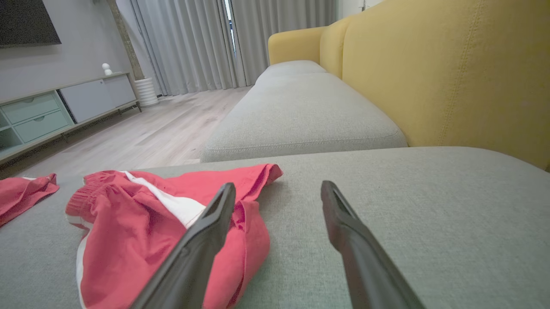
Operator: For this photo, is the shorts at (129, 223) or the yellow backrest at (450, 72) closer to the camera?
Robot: The shorts is in front.
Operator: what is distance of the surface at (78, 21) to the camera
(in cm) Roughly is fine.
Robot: Roughly 220 cm from the viewpoint.
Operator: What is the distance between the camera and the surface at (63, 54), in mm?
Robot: Maybe 2061 mm.
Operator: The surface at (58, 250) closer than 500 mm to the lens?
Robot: yes
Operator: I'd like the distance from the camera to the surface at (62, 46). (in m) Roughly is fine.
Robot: 2.04 m from the camera.
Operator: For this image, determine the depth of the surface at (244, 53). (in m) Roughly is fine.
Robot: About 3.19 m.
